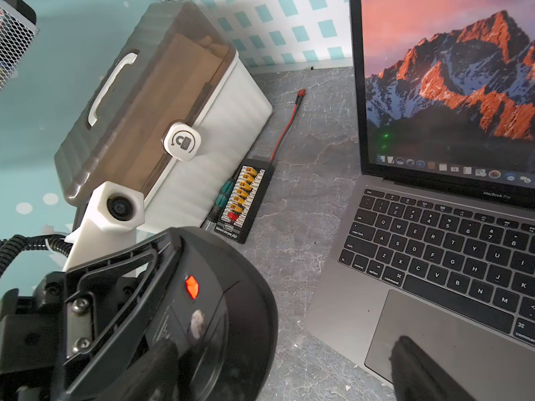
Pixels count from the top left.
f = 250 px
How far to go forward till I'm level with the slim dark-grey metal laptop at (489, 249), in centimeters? 15.5 centimeters.
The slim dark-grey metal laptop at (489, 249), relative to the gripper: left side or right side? Right.
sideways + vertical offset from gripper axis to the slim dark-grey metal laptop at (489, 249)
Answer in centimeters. Right: 21.0 centimeters, down: 5.5 centimeters.
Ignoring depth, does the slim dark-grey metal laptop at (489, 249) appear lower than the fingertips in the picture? No.
